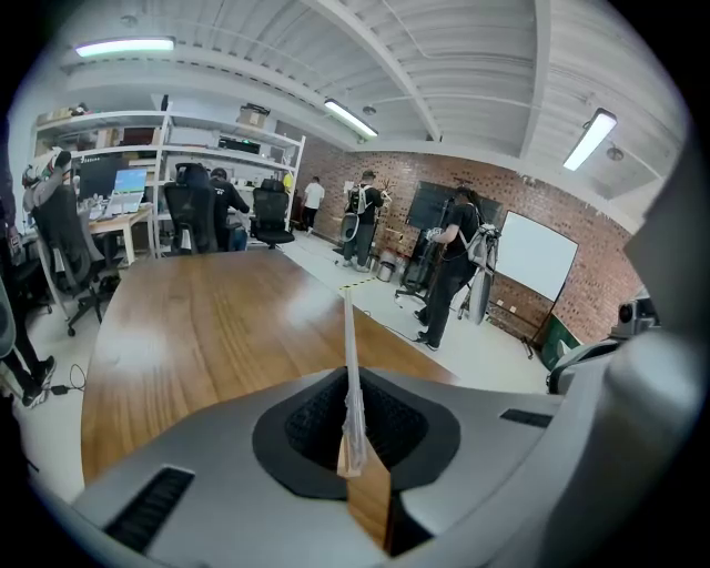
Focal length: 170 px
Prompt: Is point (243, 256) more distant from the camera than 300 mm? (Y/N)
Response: Y.

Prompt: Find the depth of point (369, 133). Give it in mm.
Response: Approx. 2577 mm.

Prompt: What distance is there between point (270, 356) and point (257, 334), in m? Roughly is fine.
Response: Approx. 0.06 m.

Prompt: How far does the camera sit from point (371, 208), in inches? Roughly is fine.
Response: Approx. 103 in.

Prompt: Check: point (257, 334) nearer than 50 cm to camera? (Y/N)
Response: Y.

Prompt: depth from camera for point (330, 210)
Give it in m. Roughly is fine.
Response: Approx. 4.53 m.

